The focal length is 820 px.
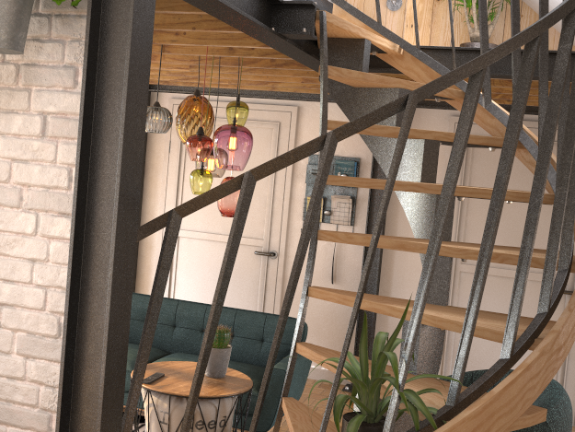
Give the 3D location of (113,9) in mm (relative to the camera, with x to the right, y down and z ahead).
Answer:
(-473, -561, 2179)

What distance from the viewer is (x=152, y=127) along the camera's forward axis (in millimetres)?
4458

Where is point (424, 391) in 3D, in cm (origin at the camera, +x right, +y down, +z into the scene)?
(43, 55, 260)

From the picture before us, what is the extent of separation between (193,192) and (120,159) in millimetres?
2383

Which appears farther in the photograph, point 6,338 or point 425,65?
point 425,65

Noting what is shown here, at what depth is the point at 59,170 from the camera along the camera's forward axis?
229 cm

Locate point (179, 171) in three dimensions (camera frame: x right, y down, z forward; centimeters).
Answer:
(-97, -40, 726)

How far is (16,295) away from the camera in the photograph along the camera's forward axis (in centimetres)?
234

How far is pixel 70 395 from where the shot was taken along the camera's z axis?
2.26 meters

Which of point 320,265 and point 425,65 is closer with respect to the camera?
point 425,65

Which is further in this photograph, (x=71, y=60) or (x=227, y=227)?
(x=227, y=227)

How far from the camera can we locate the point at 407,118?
7.65 ft

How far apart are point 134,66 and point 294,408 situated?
5.31 ft

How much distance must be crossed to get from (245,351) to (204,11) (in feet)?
10.4

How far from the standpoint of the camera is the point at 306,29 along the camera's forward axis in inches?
134

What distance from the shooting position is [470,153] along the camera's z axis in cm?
659

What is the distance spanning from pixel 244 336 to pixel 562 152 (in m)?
3.23

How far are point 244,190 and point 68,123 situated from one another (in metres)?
0.53

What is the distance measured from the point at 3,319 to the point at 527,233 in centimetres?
164

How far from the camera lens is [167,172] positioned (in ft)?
23.9

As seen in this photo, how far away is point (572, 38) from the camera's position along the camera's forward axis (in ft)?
8.77

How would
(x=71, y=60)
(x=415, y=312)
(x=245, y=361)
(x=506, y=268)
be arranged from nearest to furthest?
(x=71, y=60), (x=415, y=312), (x=245, y=361), (x=506, y=268)

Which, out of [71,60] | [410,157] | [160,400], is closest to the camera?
[71,60]
